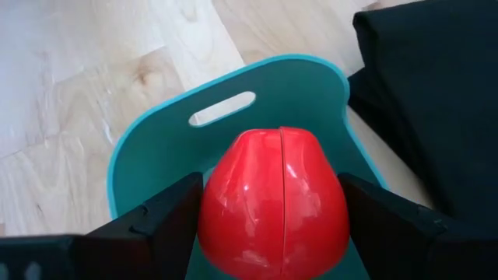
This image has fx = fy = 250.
Query: Tell me if the teal tupperware is on the left or right side of the fingertips as seen in the image. Answer in JSON.
Result: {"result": "left"}
Query: Using the red produce as the anchor, say whether the teal tupperware is right or left of it in the image. Answer in JSON.
Result: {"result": "left"}
Query: Which way, up or down in the image, would the red produce have to slide to end up at the teal tupperware? Answer in JSON.
Result: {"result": "up"}
